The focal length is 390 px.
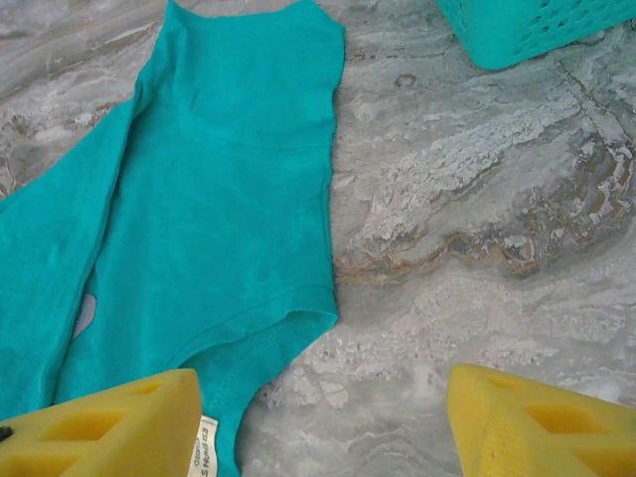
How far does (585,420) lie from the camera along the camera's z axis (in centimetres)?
6.8

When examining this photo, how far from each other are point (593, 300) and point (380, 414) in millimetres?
122

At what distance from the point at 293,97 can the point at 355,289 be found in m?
0.147

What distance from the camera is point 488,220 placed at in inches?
8.65

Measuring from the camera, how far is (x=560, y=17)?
0.209 metres

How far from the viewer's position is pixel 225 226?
254mm

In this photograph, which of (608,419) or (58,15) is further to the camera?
(58,15)

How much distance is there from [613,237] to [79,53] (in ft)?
1.466

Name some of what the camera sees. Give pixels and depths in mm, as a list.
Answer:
- small white label (204, 448): 207 mm

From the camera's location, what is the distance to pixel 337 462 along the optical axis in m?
0.194

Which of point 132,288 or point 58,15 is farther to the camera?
point 58,15

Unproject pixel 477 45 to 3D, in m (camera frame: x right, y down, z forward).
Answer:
(0.094, -0.116, 0.230)

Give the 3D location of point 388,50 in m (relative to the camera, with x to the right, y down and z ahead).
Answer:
(0.050, -0.137, 0.279)

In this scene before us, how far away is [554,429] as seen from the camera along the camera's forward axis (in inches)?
2.85

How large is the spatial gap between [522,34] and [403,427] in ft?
0.726

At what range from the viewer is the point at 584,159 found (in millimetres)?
219

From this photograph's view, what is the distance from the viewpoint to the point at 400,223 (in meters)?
0.231

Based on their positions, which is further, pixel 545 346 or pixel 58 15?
pixel 58 15
